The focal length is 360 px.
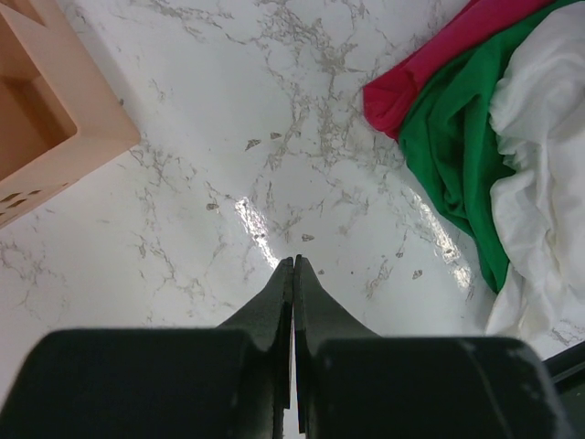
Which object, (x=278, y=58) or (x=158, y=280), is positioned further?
(x=158, y=280)

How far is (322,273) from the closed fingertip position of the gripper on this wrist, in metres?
0.173

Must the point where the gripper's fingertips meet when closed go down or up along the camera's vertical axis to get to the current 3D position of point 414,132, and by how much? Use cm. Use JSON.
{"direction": "up", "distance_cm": 8.5}

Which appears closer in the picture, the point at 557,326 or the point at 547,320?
the point at 547,320

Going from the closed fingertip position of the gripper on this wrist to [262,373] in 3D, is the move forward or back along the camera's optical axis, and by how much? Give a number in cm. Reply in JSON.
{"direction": "back", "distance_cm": 10.2}

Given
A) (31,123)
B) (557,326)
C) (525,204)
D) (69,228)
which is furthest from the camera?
(557,326)

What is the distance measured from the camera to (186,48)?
0.283 meters

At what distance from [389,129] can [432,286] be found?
14.7cm

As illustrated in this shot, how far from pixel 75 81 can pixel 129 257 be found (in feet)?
0.480

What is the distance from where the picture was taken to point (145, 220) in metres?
0.306

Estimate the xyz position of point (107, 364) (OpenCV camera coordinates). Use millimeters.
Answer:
(-17, 13, 32)

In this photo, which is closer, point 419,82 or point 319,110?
point 419,82

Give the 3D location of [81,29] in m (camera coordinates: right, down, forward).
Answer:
(-0.169, -0.150, 0.278)

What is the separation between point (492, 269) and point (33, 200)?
378mm

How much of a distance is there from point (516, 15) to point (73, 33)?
1.053 ft

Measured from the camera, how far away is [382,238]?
31.4 cm

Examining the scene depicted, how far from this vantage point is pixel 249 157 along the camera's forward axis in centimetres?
29.9

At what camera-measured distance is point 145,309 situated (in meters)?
0.320

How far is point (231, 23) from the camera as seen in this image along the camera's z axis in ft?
0.920

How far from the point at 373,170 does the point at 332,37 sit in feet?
0.365

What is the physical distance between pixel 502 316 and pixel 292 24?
0.295m

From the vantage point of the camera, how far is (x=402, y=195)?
308 millimetres

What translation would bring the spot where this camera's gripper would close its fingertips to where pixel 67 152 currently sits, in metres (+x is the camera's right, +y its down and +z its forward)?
(-0.141, -0.061, 0.070)

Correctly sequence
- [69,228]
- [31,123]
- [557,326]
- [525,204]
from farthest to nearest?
[557,326] → [69,228] → [31,123] → [525,204]

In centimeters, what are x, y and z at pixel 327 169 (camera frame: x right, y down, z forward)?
(2.5, -4.3, 30.2)

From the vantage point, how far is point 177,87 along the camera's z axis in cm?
28.8

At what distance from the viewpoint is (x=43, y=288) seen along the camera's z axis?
1.029 feet
